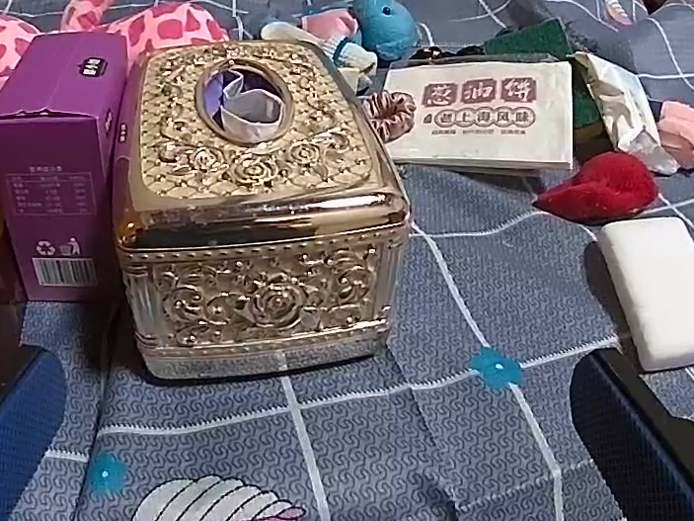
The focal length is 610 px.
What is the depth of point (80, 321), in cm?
30.1
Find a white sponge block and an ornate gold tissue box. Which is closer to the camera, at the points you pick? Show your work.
White sponge block: at (668, 293), depth: about 28.6 cm
Ornate gold tissue box: at (259, 212), depth: about 22.2 cm
Comparison: 22.2 < 28.6
Closer to the camera: ornate gold tissue box
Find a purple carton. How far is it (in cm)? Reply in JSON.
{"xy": [61, 162], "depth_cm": 26.4}
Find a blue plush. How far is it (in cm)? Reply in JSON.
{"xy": [384, 21], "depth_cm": 54.6}
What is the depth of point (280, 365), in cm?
26.7
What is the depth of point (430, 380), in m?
0.273
